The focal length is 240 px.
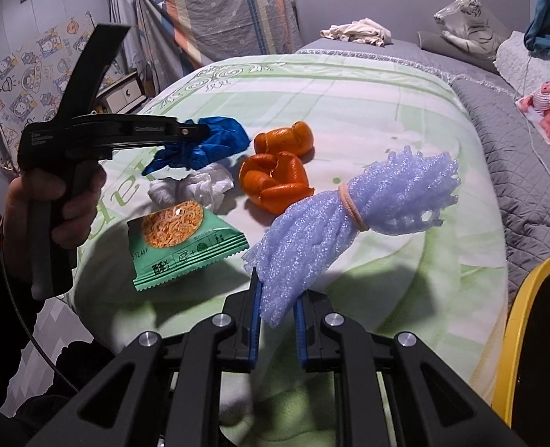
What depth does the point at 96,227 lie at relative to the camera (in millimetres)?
237

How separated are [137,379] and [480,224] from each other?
26.0 cm

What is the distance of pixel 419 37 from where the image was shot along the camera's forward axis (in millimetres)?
1189

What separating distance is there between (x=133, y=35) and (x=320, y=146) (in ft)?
9.928

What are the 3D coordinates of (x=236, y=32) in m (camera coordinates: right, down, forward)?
(-0.324, -1.571, 1.512)

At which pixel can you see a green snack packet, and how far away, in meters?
(184, 240), 0.150 meters

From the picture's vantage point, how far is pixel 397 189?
0.097m

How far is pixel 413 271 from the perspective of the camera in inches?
5.94

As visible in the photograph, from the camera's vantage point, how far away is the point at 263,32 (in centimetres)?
145.1

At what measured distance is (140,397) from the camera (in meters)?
0.041

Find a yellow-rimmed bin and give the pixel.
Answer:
(544, 349)

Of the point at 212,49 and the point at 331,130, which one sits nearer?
the point at 331,130

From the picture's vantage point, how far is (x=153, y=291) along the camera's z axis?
16.7 cm

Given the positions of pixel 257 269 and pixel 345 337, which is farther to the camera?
pixel 257 269

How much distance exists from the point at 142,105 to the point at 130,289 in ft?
10.064

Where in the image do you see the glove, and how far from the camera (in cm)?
[215, 142], 21.6 cm

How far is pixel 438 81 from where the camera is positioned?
0.398 metres

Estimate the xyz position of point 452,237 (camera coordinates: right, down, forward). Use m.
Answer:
(0.147, 0.014, 0.160)

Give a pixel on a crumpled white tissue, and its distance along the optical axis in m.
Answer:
(196, 187), 0.209 m

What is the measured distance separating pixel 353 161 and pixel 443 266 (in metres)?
0.142
